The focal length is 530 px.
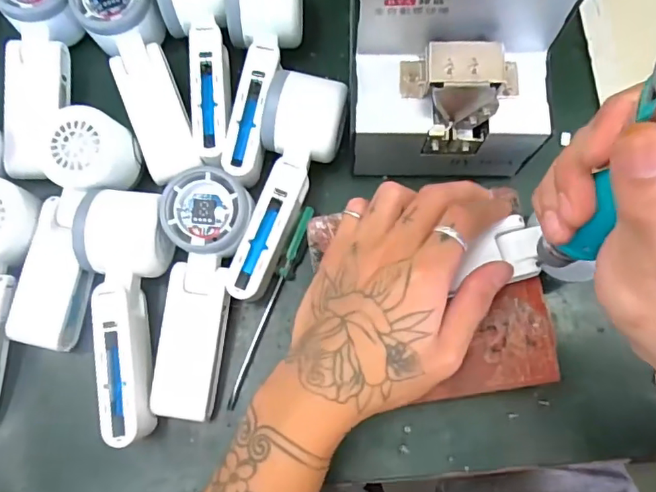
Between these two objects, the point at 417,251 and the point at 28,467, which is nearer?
the point at 417,251

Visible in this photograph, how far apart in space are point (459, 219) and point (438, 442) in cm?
16.2

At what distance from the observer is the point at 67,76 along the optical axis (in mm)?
411

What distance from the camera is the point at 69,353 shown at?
0.37m

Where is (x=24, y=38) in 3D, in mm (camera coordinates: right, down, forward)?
(-230, -157, 399)

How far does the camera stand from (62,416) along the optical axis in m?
0.37

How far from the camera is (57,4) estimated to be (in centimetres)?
39.5

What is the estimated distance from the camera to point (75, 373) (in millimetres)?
376

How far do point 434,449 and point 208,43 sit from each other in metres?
0.33

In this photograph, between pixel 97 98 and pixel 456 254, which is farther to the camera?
pixel 97 98

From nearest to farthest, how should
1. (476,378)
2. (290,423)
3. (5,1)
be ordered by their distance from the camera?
1. (290,423)
2. (476,378)
3. (5,1)

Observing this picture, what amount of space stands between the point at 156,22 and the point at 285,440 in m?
0.32

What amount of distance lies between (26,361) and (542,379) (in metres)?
0.36

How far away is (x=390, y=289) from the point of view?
0.28 m

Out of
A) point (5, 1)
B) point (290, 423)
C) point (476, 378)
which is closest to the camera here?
point (290, 423)

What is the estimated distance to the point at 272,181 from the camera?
35.9 centimetres

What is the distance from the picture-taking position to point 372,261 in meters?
0.30

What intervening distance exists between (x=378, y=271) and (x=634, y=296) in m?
0.12

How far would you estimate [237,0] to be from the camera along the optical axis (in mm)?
385

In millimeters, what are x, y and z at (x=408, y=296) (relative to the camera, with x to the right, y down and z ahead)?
(43, 27, 279)

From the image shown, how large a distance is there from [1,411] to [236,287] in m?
0.19

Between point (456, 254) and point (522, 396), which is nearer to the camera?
point (456, 254)

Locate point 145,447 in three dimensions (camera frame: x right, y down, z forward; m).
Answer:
(-0.126, 0.139, 0.363)
